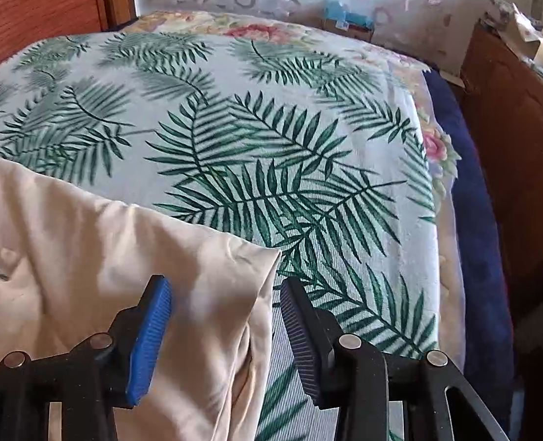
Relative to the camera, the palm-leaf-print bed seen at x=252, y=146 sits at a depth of 22.3cm.
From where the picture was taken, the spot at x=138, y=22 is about 104.0cm away.
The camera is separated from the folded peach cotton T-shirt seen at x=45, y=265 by 12.6cm.
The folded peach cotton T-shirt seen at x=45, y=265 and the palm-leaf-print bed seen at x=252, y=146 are 16.1cm apart.
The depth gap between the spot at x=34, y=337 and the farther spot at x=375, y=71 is 23.4cm.
